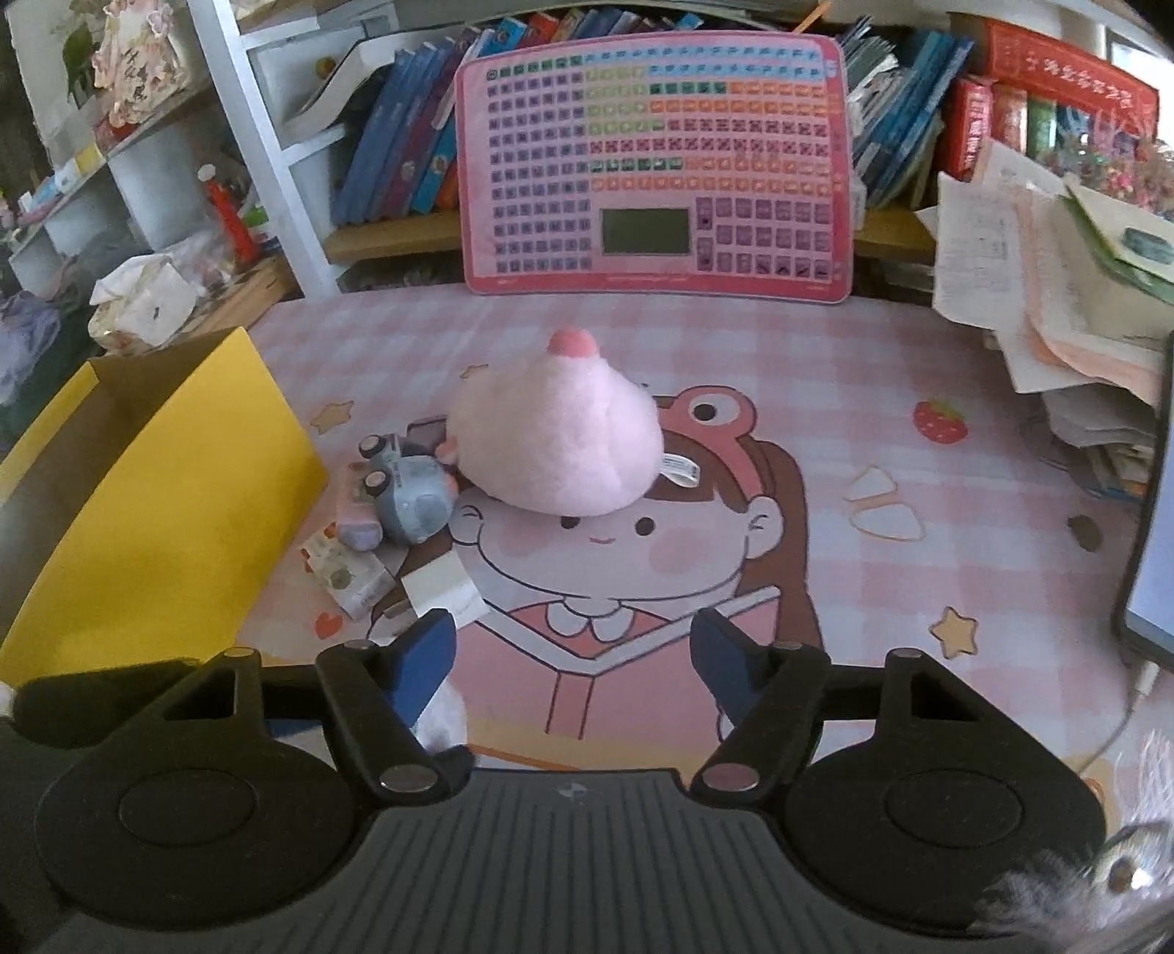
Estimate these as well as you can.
Is the statement that the plush outsizes the pink keyboard toy in real life untrue? -> Yes
Suppose we store range-from-camera for the pink keyboard toy and the plush. Which gets the minimum of the two ranges, the pink keyboard toy or the plush? -> The plush
Is it a mistake to try to cover the plush with a cloth cut exactly to the outline of the pink keyboard toy? -> No
With only the camera's flash lighting them and equally reflective surfaces, which should I tell someone will look dimmer, the plush or the pink keyboard toy? -> The pink keyboard toy
